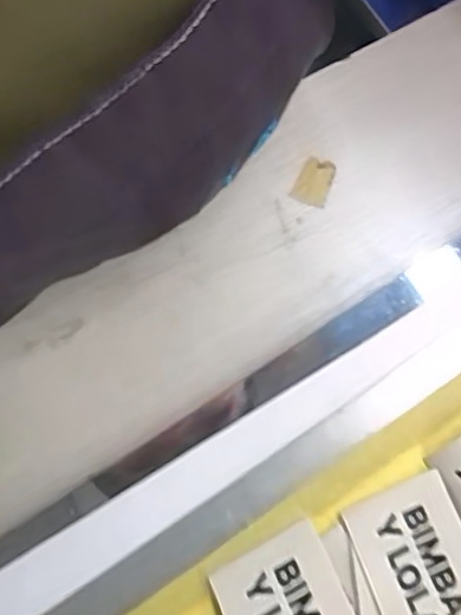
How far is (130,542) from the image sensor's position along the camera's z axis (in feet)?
0.951

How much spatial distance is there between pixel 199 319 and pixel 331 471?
0.285 feet

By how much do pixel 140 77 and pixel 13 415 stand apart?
0.558 feet

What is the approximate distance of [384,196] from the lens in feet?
1.097

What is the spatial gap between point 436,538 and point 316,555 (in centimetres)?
4.5

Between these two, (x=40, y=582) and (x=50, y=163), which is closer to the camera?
(x=50, y=163)

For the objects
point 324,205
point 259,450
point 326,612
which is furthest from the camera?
point 324,205

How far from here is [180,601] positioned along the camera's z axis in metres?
0.274

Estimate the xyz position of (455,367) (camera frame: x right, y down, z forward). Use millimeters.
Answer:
(95, 24, 296)

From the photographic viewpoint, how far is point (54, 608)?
0.919ft

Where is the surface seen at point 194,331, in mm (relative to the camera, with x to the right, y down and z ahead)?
(-15, 9, 322)

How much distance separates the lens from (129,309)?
32.2cm

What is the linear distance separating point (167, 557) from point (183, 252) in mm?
123

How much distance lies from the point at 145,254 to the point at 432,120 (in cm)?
16.1

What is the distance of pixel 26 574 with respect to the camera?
286 millimetres

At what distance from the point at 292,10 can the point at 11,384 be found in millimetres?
191

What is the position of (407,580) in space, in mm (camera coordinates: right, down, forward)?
(65, 97, 270)

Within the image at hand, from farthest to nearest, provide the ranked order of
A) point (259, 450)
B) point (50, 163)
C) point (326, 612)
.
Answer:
point (259, 450), point (326, 612), point (50, 163)

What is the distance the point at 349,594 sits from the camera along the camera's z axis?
0.269 metres

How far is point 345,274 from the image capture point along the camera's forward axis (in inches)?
12.69

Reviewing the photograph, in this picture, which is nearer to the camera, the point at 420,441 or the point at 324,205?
the point at 420,441

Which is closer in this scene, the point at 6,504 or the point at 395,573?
the point at 395,573

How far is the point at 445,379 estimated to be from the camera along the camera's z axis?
29.3 cm
